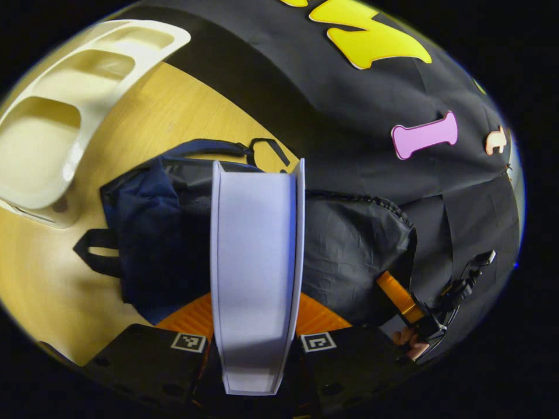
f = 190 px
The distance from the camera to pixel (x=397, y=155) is 46.9 cm.
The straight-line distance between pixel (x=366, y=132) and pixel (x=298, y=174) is 48.1 cm.
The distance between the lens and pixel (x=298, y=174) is 9.2 cm.
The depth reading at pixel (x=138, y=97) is 20.1 cm.
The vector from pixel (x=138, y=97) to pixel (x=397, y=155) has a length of 67.8 cm.
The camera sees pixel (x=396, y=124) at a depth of 38.2 cm.
